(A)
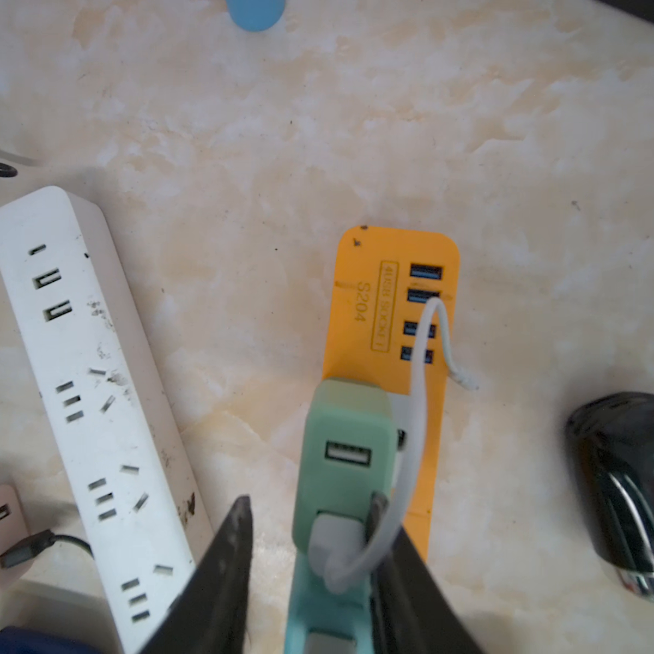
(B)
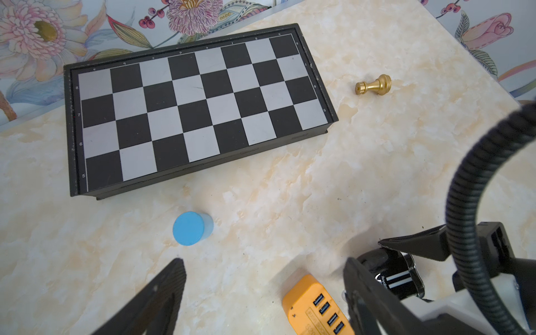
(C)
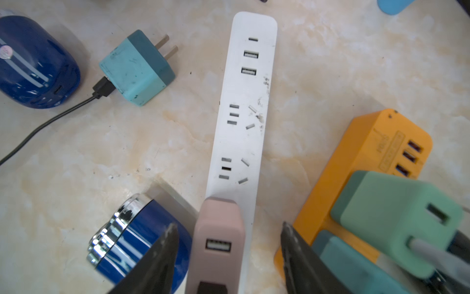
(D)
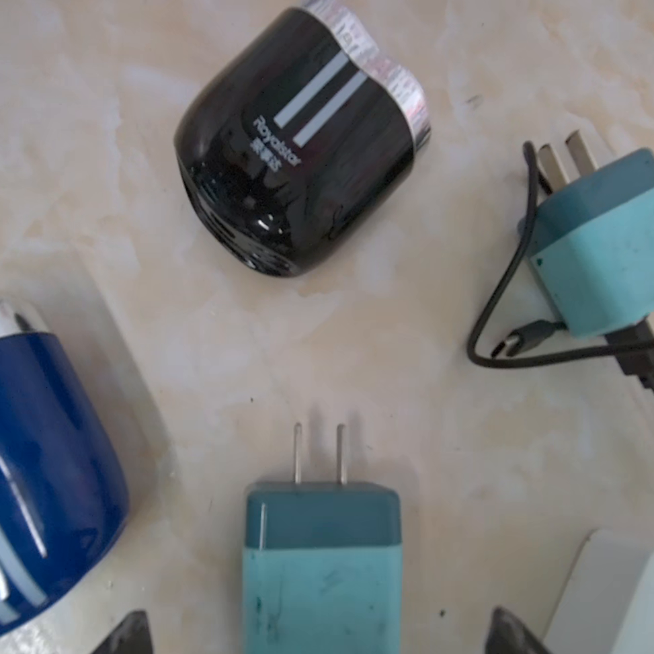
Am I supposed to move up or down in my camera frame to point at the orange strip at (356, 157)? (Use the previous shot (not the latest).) up
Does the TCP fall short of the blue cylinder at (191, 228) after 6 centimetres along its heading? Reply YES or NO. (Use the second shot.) YES
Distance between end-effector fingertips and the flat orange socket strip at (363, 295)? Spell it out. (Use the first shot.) eight centimetres
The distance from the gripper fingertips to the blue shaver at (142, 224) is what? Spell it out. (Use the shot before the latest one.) seven centimetres
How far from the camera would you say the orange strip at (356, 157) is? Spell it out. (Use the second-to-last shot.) thirteen centimetres
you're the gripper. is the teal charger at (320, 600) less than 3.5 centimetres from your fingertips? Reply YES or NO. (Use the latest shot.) YES
